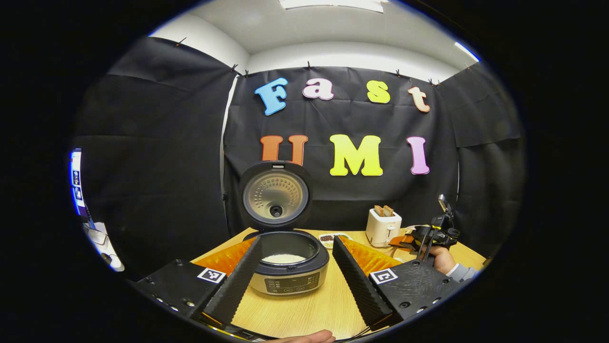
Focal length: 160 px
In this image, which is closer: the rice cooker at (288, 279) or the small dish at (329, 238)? I'd say the rice cooker.
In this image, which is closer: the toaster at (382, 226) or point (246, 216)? I'd say point (246, 216).
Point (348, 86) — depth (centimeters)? 92.4 centimeters or so.
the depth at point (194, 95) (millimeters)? The depth is 677 millimeters.
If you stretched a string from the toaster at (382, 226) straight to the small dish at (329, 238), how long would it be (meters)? ~0.270 meters
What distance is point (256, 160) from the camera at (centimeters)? Point (256, 160) sits about 96.5 centimeters away.
